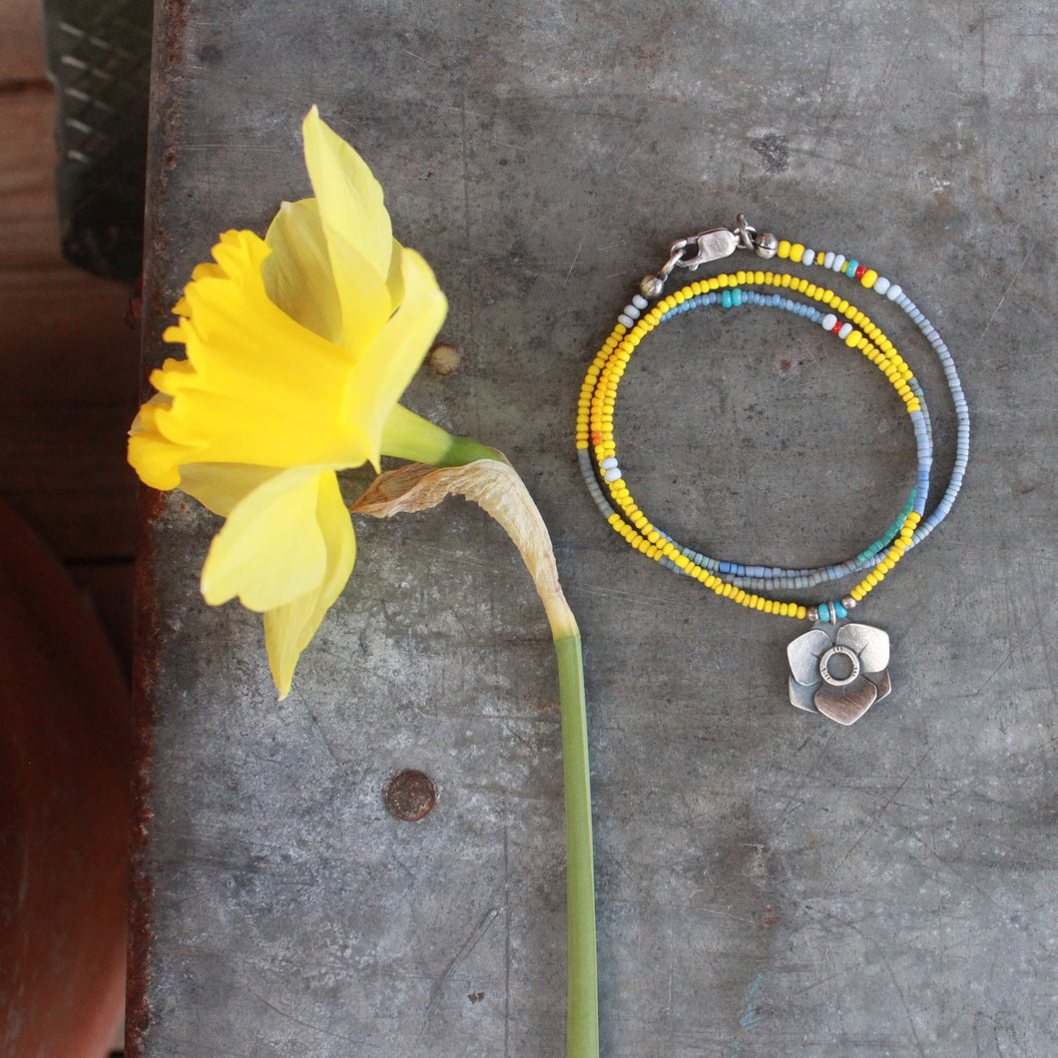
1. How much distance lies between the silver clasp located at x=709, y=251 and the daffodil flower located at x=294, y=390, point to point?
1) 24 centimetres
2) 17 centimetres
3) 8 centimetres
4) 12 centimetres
3) 8 centimetres
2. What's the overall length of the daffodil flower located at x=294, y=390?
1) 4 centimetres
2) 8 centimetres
2) 8 centimetres
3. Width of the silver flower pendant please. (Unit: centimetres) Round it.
2 centimetres.
